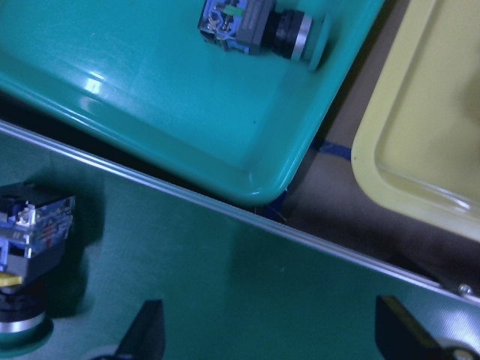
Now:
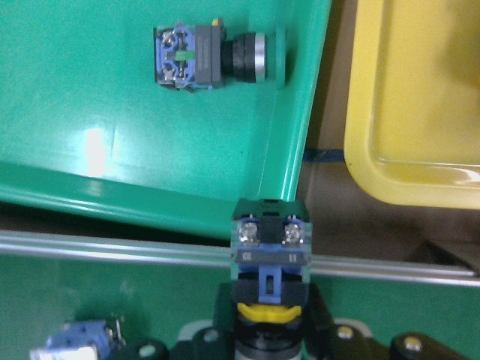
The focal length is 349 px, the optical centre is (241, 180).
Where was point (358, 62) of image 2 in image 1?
[389, 67]
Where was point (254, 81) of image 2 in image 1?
[289, 56]
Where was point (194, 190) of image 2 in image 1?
[199, 144]
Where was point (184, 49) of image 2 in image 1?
[235, 5]
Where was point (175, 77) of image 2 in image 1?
[217, 28]
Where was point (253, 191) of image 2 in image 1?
[254, 162]
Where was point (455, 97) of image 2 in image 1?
[461, 131]
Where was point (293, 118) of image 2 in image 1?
[315, 101]
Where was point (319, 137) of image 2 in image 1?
[329, 131]
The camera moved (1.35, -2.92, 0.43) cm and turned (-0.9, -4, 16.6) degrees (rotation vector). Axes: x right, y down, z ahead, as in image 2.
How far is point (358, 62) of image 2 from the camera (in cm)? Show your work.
In image 1: (389, 67)
Lens distortion: small
Without the rotation = (389, 67) rotated by (0.9, 4, -16.6) degrees = (378, 15)
Shift in y = 15 - 62 = -47 px
Pixels from centre = 15 - 180 = -165 px
Depth = (focal length * move down - pixels from centre * move ahead) / shift = (349 * (-2.92) - (-165) * 0.43) / (-47) = (-1019.08 - (-70.95)) / (-47) = -948.13 / (-47) = 20.2 cm
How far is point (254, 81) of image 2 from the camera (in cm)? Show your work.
In image 1: (289, 56)
Lens distortion: small
Without the rotation = (289, 56) rotated by (0.9, 4, -16.6) degrees = (275, 37)
Shift in y = 37 - 81 = -44 px
Pixels from centre = 37 - 180 = -143 px
Depth = (focal length * move down - pixels from centre * move ahead) / shift = (349 * (-2.92) - (-143) * 0.43) / (-44) = (-1019.08 - (-61.49)) / (-44) = -957.59 / (-44) = 21.8 cm
